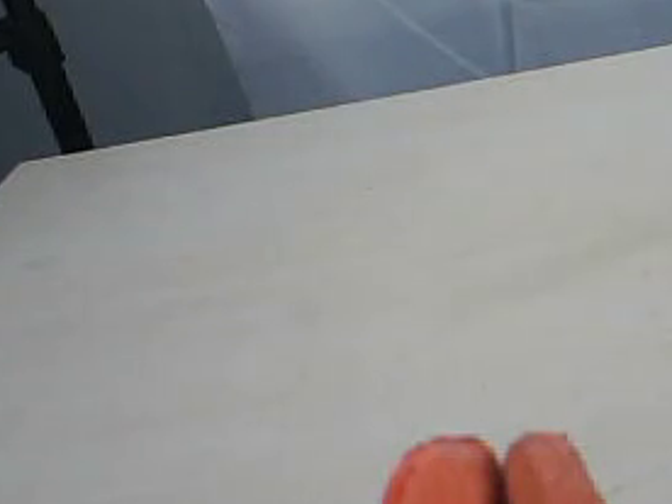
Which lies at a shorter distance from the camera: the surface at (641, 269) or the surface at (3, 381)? the surface at (641, 269)
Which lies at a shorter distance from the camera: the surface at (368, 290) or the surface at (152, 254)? the surface at (368, 290)
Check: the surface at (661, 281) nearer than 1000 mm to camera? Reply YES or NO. YES
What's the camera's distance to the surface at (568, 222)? 517 mm
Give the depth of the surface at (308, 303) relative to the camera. 524 mm
